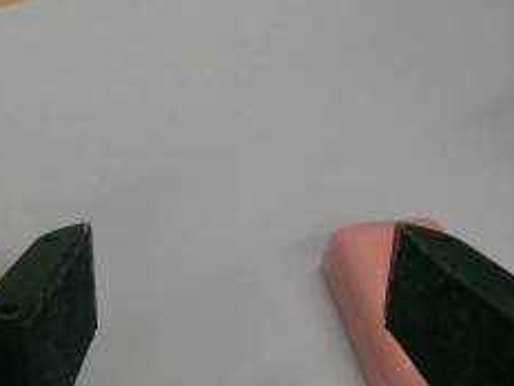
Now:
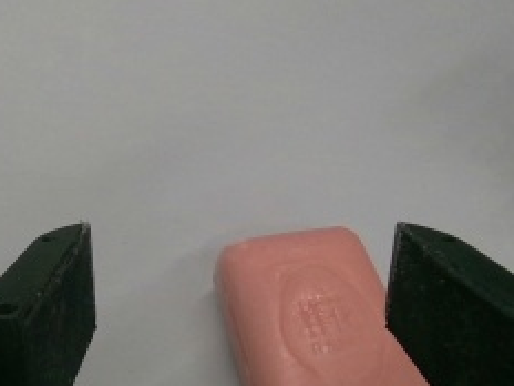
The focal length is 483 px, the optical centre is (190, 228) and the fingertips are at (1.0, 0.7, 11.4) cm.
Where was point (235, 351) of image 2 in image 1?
[346, 311]
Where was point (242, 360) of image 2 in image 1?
[353, 316]
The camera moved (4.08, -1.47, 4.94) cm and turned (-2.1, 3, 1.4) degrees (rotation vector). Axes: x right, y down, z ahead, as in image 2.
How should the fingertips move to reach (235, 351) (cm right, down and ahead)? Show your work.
In image 1: (346, 311)
Lens distortion: small
Without the rotation = (346, 311) rotated by (2.1, -3, -1.4) degrees = (319, 288)
Disparity in x = 319 − 235 = 84 px
Pixels from centre = 319 − 190 = 129 px
Depth = (focal length × move right − pixels from centre × move ahead) / disparity = (483 × 4.08 − 129 × 4.94) / 84 = (1970.64 − 637.26) / 84 = 1333.38 / 84 = 15.9 cm
Right of the camera = (x − centre x) × depth / focal length = (235 − 190) × 15.9 / 483 = 1.5 cm
Down from the camera = (y − centre y) × depth / focal length = (351 − 228) × 15.9 / 483 = 4.0 cm
Offset = (right, down, depth) − fingertips = (1.5, 4.0, 15.9) − (1.0, 0.7, 11.4) = (0.5, 3.3, 4.5) cm
Would closing now pinch that exact spot? no
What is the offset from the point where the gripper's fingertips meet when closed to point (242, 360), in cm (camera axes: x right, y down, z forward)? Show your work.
In image 1: (353, 316)
Lens distortion: small
Without the rotation = (353, 316) rotated by (2.1, -3, -1.4) degrees = (326, 293)
Disparity in x = 326 − 242 = 84 px
Pixels from centre = 326 − 190 = 136 px
Depth = (focal length × move right − pixels from centre × move ahead) / disparity = (483 × 4.08 − 136 × 4.94) / 84 = (1970.64 − 671.84) / 84 = 1298.8 / 84 = 15.5 cm
Right of the camera = (x − centre x) × depth / focal length = (242 − 190) × 15.5 / 483 = 1.7 cm
Down from the camera = (y − centre y) × depth / focal length = (360 − 228) × 15.5 / 483 = 4.2 cm
Offset = (right, down, depth) − fingertips = (1.7, 4.2, 15.5) − (1.0, 0.7, 11.4) = (0.7, 3.5, 4.1) cm
Would closing now pinch that exact spot? no
